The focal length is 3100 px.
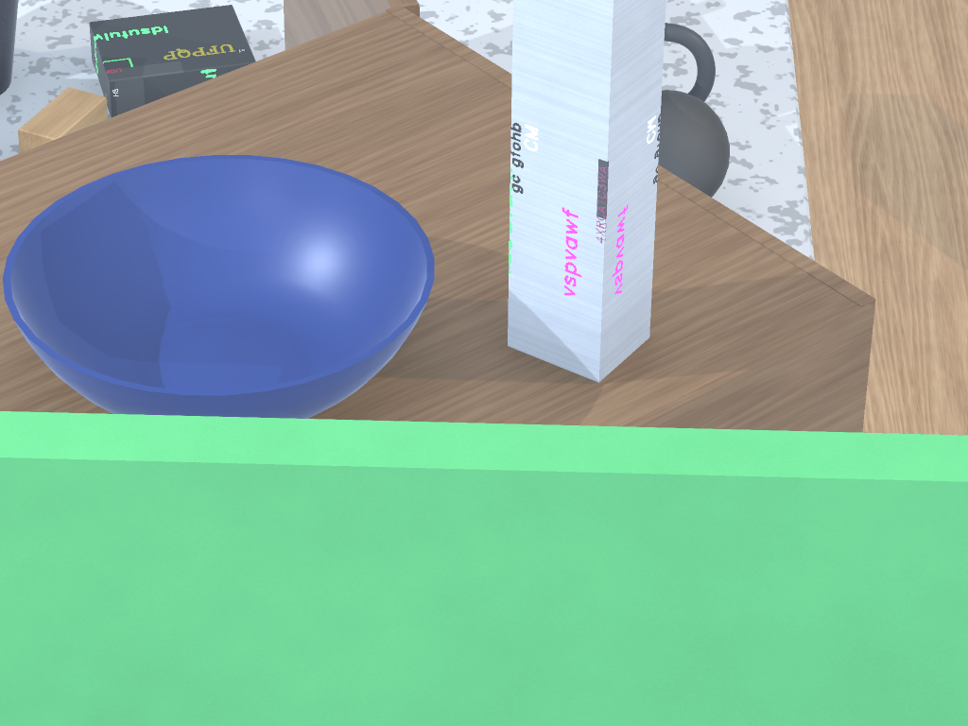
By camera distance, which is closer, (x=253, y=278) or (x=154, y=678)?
(x=154, y=678)

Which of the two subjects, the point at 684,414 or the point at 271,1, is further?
the point at 271,1

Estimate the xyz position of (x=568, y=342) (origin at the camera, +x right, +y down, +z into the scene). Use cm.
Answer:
(3.4, -0.8, 122.9)

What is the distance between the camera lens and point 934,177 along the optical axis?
11.219 feet

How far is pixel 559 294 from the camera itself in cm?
121.9

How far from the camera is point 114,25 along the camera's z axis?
176.8cm

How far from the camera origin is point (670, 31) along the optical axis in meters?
1.675

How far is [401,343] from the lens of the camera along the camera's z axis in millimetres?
1181

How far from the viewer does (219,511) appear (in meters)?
0.810

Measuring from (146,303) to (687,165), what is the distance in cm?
44.1

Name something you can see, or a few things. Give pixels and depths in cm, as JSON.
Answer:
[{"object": "bowl", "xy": [219, 286], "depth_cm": 126.8}, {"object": "box", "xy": [164, 53], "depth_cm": 174.3}]

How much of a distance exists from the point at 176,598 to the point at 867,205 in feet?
8.537

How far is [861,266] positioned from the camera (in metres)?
3.275

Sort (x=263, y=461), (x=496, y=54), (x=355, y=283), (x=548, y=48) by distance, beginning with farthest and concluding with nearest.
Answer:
(x=496, y=54) → (x=355, y=283) → (x=548, y=48) → (x=263, y=461)

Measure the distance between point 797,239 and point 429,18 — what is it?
307 mm

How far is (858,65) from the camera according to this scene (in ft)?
11.864

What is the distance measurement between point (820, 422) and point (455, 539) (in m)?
0.498

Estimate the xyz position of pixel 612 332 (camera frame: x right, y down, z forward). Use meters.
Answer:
(0.051, -0.012, 1.224)
